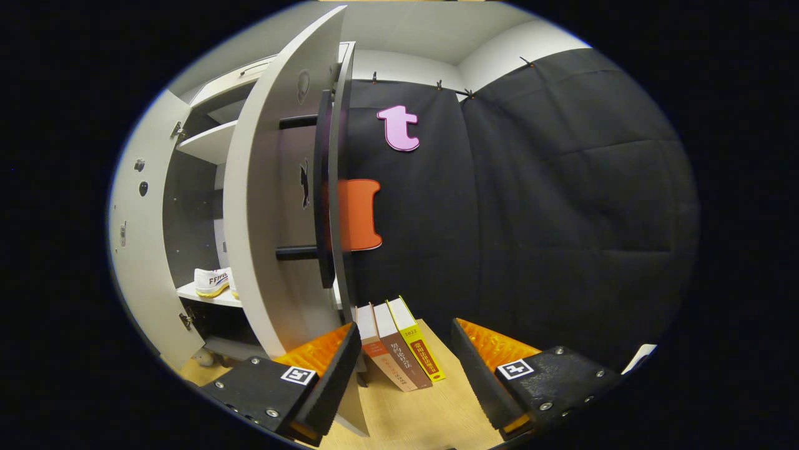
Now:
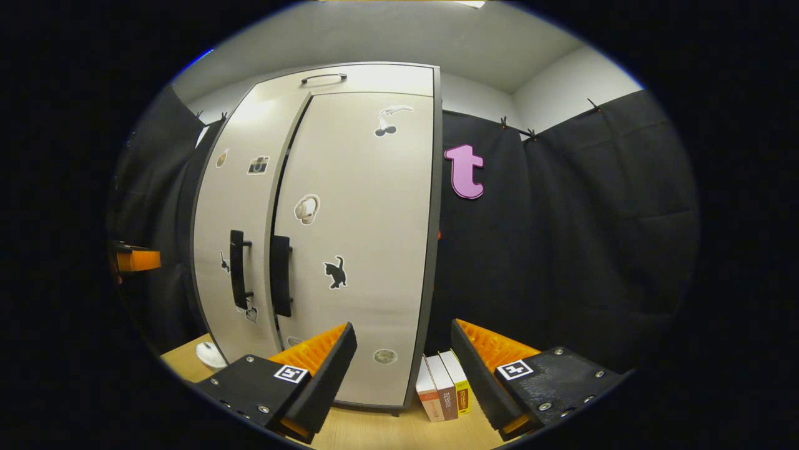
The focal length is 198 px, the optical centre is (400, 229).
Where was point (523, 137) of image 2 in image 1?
[460, 97]
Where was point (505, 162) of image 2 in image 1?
[441, 118]
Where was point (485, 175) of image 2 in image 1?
[420, 130]
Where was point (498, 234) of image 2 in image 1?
[439, 183]
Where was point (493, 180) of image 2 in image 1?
[429, 134]
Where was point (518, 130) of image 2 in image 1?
[454, 90]
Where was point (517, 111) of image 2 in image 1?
[461, 78]
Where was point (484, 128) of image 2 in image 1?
[419, 91]
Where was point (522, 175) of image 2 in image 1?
[461, 128]
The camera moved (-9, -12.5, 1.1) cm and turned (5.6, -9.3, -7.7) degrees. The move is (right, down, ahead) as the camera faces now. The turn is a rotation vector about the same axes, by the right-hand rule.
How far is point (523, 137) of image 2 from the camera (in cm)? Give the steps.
Match in image 1: (460, 97)
Lens distortion: too large to triangulate
Depth ≈ 79.5 cm
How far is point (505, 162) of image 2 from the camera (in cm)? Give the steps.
Match in image 1: (441, 118)
Lens distortion: too large to triangulate
Depth ≈ 74.5 cm
